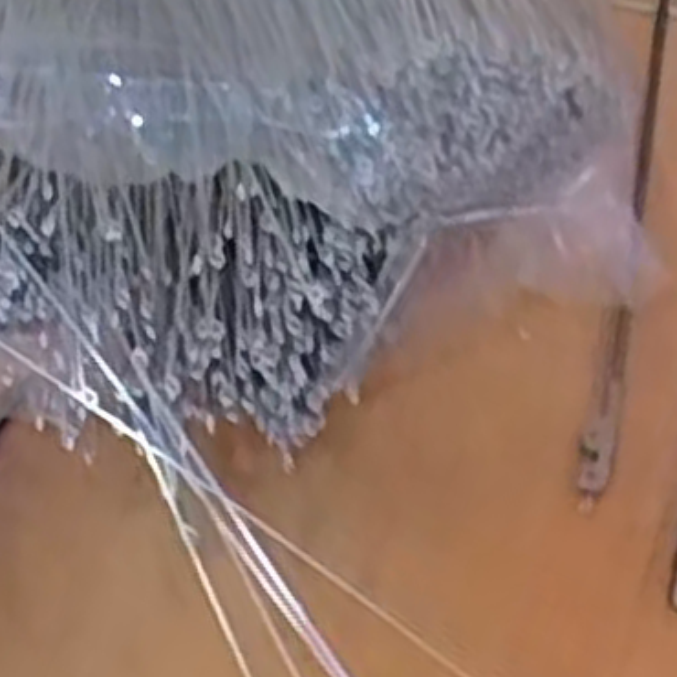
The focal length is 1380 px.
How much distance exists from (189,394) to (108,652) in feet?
0.180

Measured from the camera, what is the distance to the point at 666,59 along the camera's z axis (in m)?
0.378

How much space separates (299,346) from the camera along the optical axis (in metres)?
0.284

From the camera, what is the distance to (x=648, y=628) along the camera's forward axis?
0.281 meters

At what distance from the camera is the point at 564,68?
29.4 centimetres

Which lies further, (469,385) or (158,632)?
(469,385)

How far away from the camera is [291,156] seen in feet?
0.945

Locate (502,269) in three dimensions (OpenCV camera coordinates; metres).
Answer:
(0.037, -0.016, 0.315)

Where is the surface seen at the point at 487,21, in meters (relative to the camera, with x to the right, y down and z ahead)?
(0.031, -0.067, 0.292)

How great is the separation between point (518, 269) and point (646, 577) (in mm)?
72

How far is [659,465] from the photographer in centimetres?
29.9

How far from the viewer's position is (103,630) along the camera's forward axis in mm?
285

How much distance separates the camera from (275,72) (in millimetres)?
298

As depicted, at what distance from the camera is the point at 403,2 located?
0.975 feet

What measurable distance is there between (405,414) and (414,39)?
0.083 metres

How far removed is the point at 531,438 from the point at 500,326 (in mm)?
29

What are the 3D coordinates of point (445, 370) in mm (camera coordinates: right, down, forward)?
(24, 7, 317)

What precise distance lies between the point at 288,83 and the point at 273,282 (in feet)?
0.148
